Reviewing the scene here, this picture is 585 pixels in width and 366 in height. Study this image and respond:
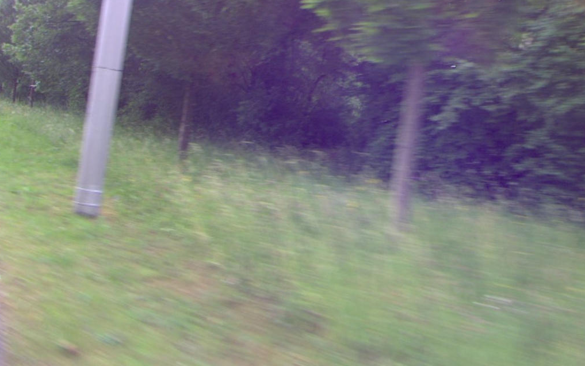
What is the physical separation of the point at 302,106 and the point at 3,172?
15.2m

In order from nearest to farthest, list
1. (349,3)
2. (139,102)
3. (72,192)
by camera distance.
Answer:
1. (349,3)
2. (72,192)
3. (139,102)

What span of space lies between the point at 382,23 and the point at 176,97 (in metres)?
27.0

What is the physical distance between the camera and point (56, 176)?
37.8 feet

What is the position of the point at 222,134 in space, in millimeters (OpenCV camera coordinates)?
(-3175, -2177, 26991)

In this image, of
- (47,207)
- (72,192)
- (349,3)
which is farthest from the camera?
(72,192)

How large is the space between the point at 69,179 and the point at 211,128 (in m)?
17.1

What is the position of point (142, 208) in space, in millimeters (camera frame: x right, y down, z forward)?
(-2154, 345, 8788)

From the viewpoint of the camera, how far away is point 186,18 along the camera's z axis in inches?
567

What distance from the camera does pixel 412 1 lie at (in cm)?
606

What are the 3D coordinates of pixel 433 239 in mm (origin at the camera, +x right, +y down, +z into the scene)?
(1595, 609, 6299)

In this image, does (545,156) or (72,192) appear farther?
(545,156)

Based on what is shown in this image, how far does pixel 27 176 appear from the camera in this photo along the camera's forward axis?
11.0 m

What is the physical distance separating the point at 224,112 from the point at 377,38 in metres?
22.2

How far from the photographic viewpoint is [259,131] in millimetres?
22893

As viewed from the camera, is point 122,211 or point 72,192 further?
point 72,192

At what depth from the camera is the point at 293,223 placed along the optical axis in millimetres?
7068

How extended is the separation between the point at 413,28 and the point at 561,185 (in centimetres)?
645

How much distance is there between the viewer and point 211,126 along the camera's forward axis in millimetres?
28085

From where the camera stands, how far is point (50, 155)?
1601 cm

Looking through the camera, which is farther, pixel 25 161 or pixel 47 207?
pixel 25 161

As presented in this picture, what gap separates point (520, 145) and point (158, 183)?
7046mm

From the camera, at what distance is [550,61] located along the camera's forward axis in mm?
9916
